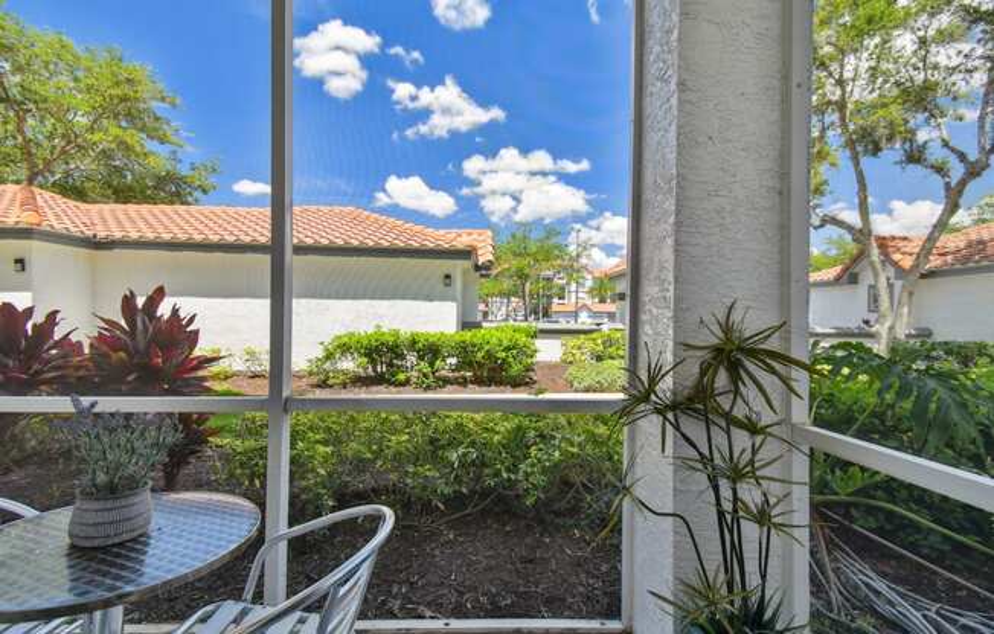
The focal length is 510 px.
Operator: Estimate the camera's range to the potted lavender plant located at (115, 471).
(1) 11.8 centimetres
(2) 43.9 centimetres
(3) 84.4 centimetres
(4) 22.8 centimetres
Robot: 3
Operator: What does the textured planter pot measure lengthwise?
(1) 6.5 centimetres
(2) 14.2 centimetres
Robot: 2
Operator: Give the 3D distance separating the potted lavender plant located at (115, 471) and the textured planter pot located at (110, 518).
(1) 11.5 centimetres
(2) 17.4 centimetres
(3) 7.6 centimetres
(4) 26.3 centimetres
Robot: 3
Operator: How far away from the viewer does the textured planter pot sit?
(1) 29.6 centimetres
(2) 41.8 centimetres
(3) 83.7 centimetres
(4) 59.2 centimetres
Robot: 3
